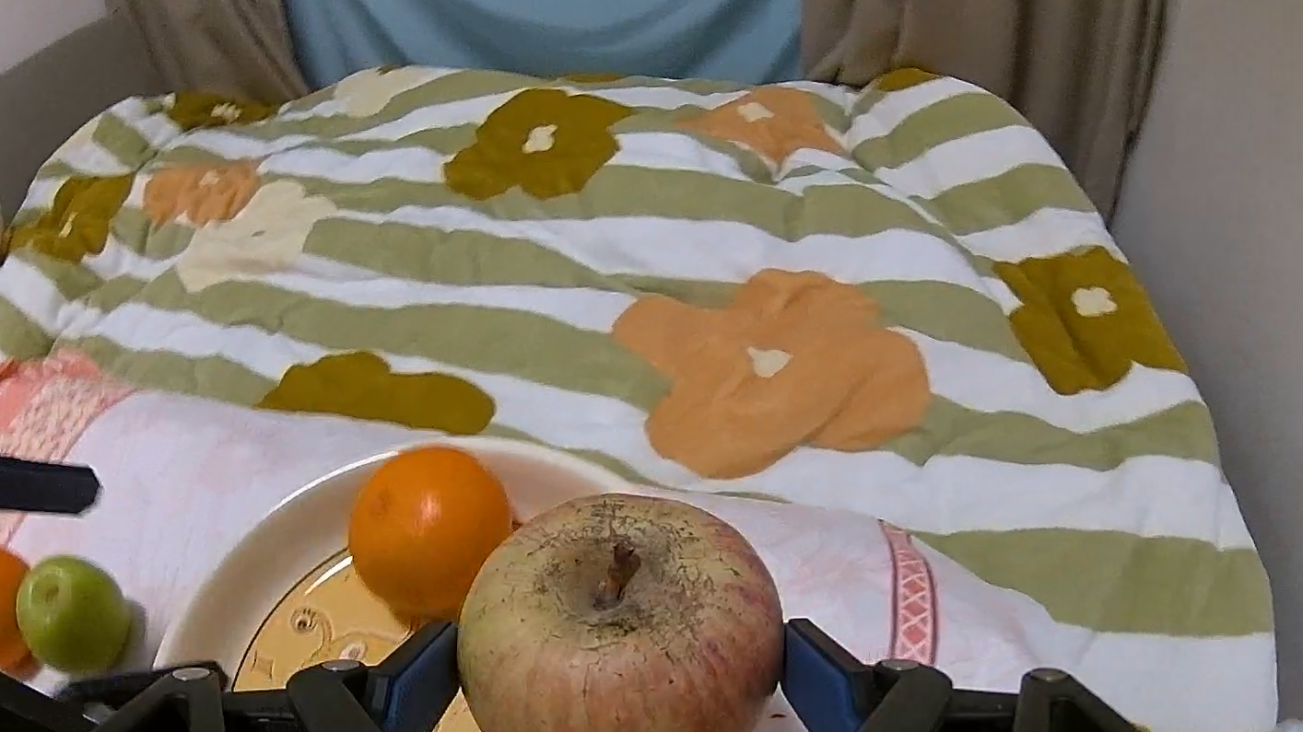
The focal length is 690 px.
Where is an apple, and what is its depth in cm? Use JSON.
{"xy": [619, 652], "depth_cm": 11.5}
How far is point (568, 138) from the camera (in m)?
0.790
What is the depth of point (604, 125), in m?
0.783
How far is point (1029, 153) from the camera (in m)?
0.693
